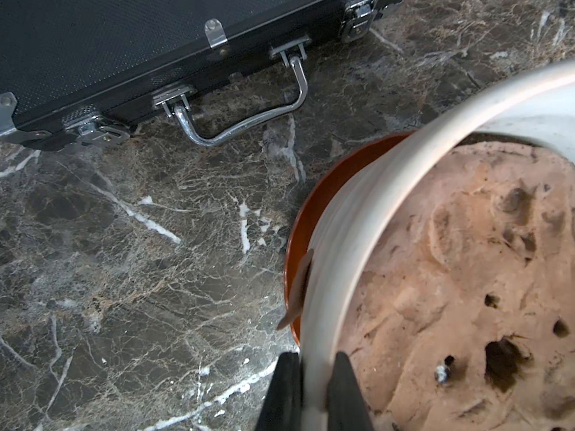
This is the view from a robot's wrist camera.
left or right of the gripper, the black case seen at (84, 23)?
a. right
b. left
b
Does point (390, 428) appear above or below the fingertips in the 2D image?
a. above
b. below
b
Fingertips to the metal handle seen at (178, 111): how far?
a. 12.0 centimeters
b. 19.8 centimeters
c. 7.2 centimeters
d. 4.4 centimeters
b
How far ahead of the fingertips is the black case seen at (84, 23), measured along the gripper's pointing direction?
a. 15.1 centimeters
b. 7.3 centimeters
a
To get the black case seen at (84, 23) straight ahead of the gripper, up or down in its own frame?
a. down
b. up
b
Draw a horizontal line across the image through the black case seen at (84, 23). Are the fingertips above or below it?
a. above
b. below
b
